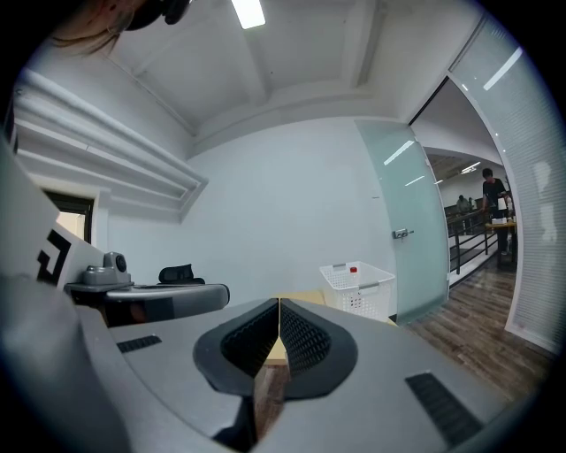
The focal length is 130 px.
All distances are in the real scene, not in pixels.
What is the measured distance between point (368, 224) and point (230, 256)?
145.9 cm

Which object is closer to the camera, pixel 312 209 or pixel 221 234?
pixel 312 209

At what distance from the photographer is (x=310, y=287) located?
4.084ft

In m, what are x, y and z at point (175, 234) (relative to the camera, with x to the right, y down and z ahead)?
(-1.304, 0.009, 1.440)

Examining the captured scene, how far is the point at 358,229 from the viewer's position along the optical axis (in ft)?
3.93

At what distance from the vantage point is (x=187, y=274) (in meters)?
1.04

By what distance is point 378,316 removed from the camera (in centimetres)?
41.2

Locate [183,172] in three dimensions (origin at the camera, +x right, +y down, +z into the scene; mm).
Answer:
(-1023, -643, 1182)

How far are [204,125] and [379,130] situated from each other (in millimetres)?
2549

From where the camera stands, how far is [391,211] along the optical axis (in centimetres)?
111.9

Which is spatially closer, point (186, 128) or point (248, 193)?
point (248, 193)

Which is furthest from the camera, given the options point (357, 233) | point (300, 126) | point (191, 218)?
point (191, 218)

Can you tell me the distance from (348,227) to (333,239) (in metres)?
0.19

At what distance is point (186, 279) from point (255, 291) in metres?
0.68

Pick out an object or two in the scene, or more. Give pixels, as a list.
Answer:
- frosted glass door [411, 240]

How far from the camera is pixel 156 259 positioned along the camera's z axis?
111.2 centimetres

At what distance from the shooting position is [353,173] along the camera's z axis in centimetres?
122.3

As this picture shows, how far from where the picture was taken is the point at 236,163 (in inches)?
56.30
